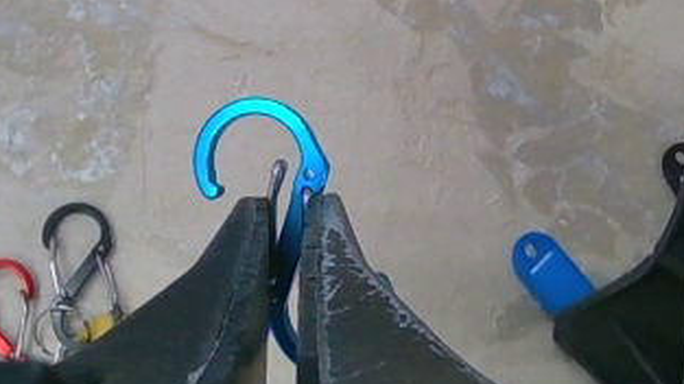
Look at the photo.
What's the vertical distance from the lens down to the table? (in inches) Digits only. 12.1
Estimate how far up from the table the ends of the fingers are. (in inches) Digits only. 6.3
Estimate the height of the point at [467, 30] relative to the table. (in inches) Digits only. 0.0
